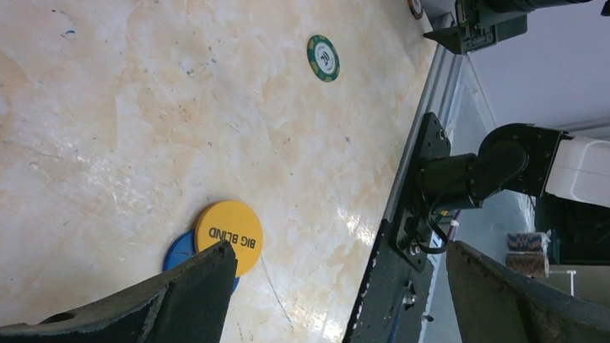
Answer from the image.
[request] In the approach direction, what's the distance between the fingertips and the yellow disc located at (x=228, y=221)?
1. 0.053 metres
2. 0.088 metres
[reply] 1. 0.053 metres
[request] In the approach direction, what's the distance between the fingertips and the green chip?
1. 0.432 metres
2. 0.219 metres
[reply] 2. 0.219 metres
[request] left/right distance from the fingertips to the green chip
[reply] left 0.015 metres
